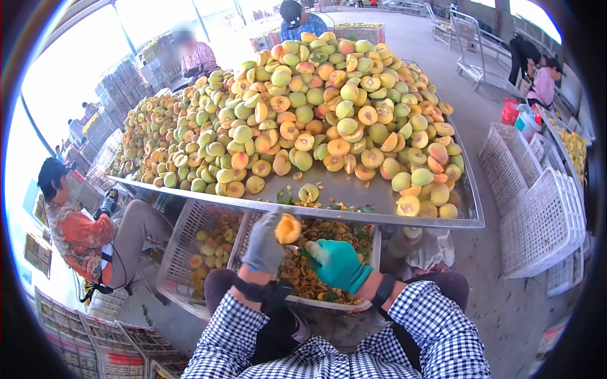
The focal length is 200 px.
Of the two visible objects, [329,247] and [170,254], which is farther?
[170,254]

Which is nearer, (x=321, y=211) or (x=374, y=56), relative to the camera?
(x=321, y=211)

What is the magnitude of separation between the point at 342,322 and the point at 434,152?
0.704 m

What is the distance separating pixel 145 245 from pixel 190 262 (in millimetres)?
437

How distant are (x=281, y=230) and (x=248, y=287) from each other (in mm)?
135

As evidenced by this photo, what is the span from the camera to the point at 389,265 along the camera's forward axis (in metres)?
0.735

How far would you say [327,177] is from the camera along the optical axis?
1.972 ft

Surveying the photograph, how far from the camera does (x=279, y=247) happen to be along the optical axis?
13.75 inches

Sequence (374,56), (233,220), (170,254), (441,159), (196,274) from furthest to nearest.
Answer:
(233,220), (196,274), (170,254), (374,56), (441,159)

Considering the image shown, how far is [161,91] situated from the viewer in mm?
1553

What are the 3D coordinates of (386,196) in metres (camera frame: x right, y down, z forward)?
(0.231, 0.028, 0.500)

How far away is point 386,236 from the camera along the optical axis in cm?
59.9

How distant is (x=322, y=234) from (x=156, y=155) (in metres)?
0.896

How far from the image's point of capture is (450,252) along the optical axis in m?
0.556

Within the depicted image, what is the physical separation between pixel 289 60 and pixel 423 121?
487mm

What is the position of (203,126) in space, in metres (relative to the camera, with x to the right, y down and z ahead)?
(-0.428, -0.261, 0.736)

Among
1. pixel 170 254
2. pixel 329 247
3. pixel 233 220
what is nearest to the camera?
pixel 329 247

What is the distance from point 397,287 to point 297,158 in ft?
1.417

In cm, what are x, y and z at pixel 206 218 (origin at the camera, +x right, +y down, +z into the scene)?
(-49.9, 16.6, 90.9)

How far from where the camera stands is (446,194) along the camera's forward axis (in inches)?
15.92

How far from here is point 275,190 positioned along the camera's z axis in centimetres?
59.5

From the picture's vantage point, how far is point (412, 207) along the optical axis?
0.419 meters

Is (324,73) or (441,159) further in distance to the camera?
(324,73)
